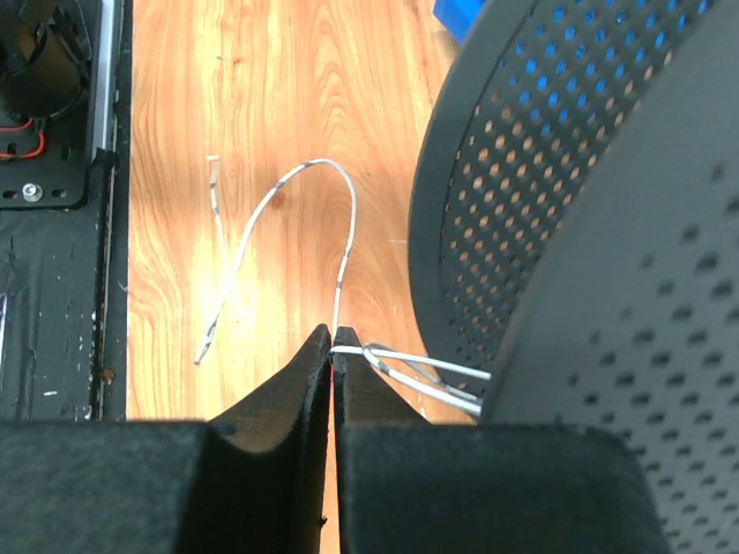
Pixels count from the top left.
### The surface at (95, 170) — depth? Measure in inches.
15.1 in

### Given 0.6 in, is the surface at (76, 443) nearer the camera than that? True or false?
false

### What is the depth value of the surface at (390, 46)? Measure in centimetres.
43.6 cm

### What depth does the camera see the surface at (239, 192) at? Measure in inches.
15.4 in

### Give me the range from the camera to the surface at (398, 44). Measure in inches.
17.2 in

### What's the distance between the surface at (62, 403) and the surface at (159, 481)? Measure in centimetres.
37.9 cm

